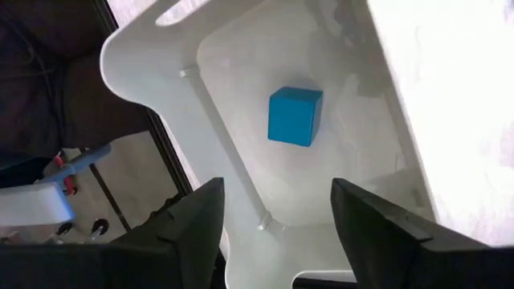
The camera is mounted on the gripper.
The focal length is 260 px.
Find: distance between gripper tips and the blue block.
around 7.0 centimetres
